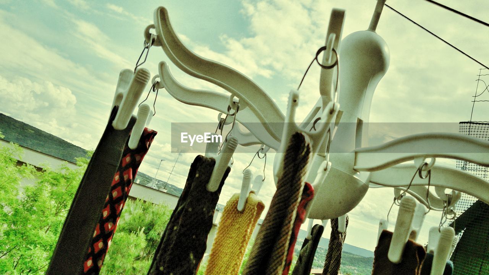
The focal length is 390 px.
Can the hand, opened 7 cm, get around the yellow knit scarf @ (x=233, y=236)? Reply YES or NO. YES.
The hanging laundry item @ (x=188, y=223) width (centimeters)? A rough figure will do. 6 cm.
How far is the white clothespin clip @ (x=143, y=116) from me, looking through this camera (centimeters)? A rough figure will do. 57 cm.
